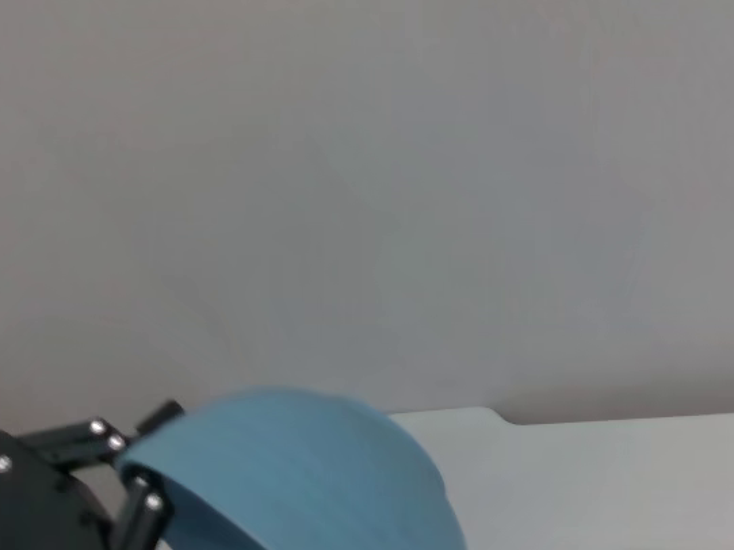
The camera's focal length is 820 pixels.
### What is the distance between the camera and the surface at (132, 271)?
I'd estimate 0.732 metres.

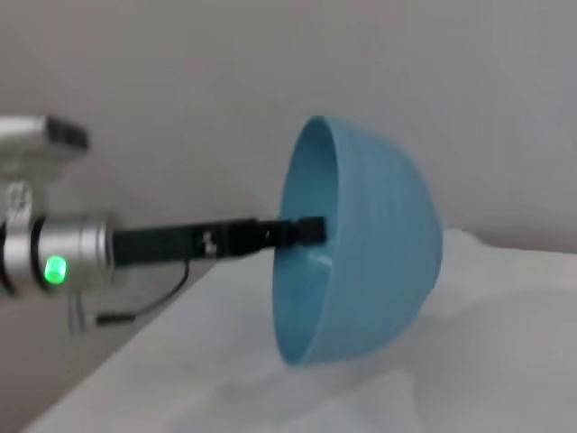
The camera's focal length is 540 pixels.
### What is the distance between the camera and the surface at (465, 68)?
I'd estimate 0.443 metres.

